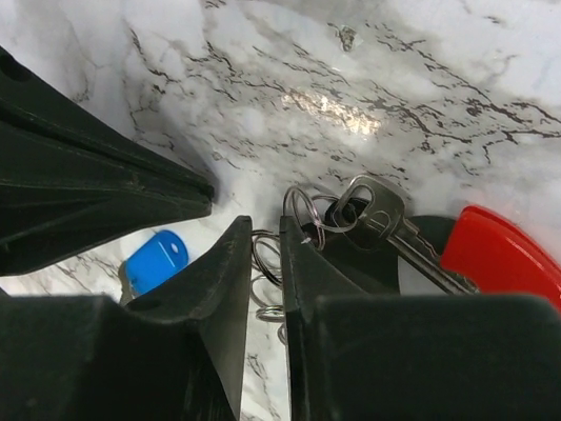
Question: So in this frame, is the gripper off to the right or the left of the red clip @ (x=486, y=249)?
1. right 2. left
Answer: 2

Question: To bring the red clip @ (x=486, y=249) to the silver key @ (x=383, y=218), should the robot move it toward the left or the right side of the image?
1. left 2. right
Answer: 1

